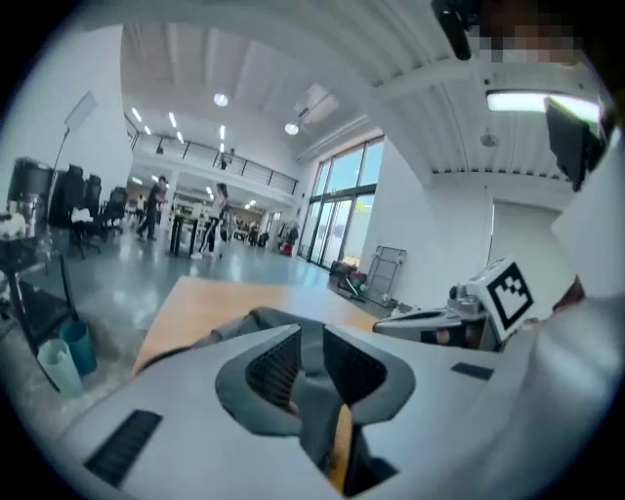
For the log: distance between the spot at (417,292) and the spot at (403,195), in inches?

about 79.8 in

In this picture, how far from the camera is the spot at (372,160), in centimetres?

about 394.1 cm

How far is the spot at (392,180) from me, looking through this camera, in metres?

about 3.048 m

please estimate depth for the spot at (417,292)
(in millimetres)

about 2268 mm

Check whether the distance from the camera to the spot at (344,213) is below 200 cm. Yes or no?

no

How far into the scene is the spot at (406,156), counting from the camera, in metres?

about 1.768 m

